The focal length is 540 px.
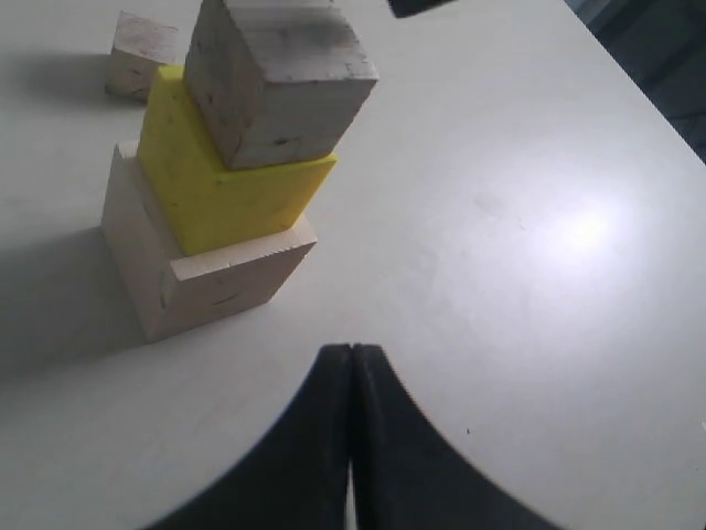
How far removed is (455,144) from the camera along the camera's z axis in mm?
538

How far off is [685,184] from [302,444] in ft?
2.607

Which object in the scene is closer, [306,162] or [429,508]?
[429,508]

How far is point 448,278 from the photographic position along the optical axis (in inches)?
17.29

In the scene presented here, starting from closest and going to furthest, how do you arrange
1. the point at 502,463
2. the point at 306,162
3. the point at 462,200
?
the point at 306,162
the point at 502,463
the point at 462,200

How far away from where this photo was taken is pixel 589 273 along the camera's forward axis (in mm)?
530

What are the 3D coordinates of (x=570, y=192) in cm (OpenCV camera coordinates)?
(23.7, -5.2, 58.8)

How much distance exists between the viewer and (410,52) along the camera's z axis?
585mm

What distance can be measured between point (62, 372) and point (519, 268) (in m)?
0.363

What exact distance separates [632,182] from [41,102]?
620mm

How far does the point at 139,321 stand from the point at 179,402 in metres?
0.051

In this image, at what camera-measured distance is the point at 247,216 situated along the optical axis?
0.814ft

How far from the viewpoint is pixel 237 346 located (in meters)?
0.329

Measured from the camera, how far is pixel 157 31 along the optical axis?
0.373 metres

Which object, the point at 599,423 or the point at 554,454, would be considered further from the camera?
the point at 599,423

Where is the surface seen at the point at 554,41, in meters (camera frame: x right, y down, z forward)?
(0.283, -0.278, 0.764)

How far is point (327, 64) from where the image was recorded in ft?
0.629

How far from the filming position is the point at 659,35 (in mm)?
2209

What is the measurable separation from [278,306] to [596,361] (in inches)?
11.32

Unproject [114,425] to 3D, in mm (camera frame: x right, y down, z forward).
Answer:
(-121, 94, 279)

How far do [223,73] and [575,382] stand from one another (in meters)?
0.380

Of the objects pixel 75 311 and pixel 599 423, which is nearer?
pixel 75 311

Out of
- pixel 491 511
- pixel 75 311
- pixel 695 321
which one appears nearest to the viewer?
pixel 491 511
